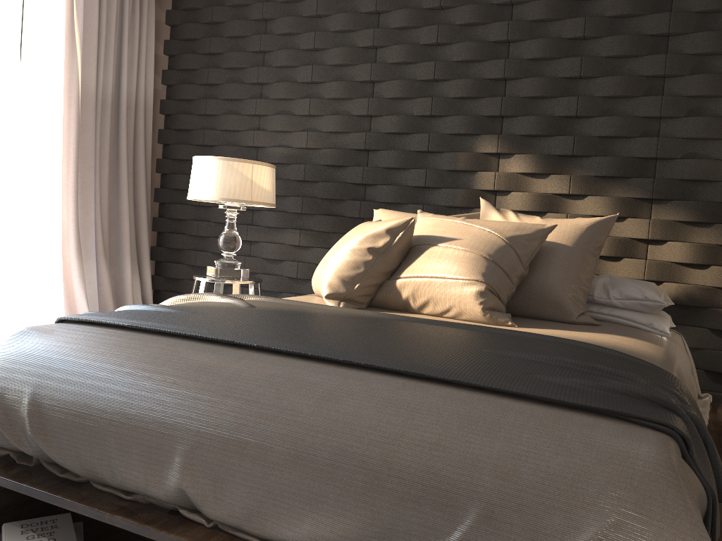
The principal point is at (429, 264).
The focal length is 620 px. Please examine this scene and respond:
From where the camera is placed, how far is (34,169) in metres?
3.43

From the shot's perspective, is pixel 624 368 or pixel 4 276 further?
pixel 4 276

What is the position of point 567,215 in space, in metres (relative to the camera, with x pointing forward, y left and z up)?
(3.17, -0.71, 0.25)

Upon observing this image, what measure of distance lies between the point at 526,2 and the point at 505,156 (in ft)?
2.67

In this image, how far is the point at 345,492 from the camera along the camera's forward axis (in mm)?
1176

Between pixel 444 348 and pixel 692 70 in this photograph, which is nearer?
pixel 444 348

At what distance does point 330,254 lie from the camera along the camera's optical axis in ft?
8.23

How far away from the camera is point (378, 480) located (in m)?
1.16

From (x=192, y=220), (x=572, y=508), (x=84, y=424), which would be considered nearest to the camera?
(x=572, y=508)

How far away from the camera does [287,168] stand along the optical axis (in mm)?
3850

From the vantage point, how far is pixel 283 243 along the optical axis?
3.86 meters

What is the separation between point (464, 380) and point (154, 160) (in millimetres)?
3712

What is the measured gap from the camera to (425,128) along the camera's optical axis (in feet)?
11.5

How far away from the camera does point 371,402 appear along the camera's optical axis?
4.26 ft

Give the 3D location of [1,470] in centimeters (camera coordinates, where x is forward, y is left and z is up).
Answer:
(152, 105, -50)

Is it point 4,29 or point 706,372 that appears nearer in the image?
point 706,372

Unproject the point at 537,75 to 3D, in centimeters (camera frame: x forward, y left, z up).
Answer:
(325, -57, 99)

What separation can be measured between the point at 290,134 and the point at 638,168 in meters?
2.07

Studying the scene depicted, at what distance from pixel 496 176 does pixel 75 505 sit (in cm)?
246

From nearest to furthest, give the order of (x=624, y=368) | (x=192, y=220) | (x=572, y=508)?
(x=572, y=508), (x=624, y=368), (x=192, y=220)

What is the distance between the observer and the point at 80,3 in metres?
3.58

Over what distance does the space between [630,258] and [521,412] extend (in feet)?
6.57

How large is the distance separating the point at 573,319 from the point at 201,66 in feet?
10.0
